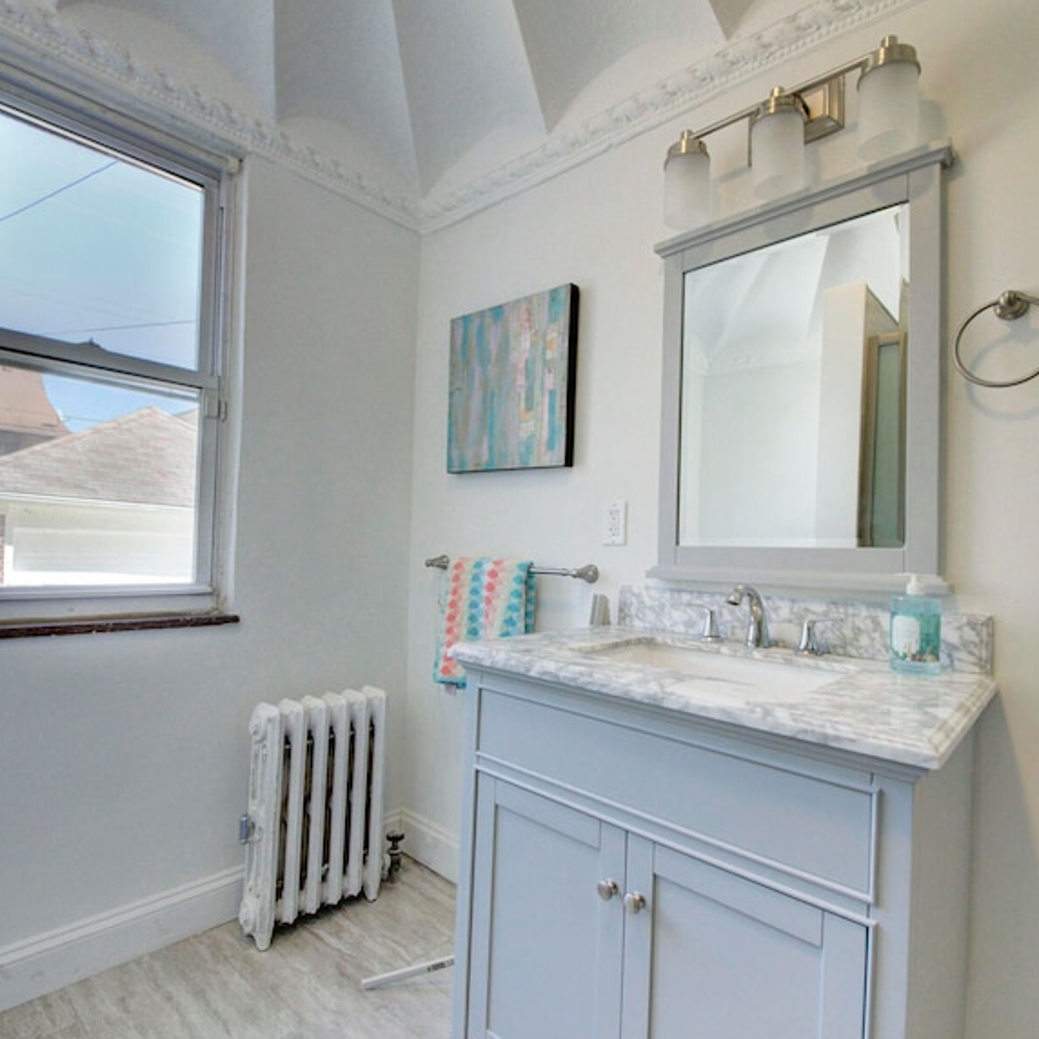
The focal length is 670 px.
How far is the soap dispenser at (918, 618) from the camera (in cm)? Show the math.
Edges: (914, 575), (914, 671)
Physical size ≈ 17.2 cm
Size in pixels = 671 - 575 = 96 px
Distance from the camera = focal length · physical size / size in pixels = 670 · 17.2 / 96 = 120.0 cm
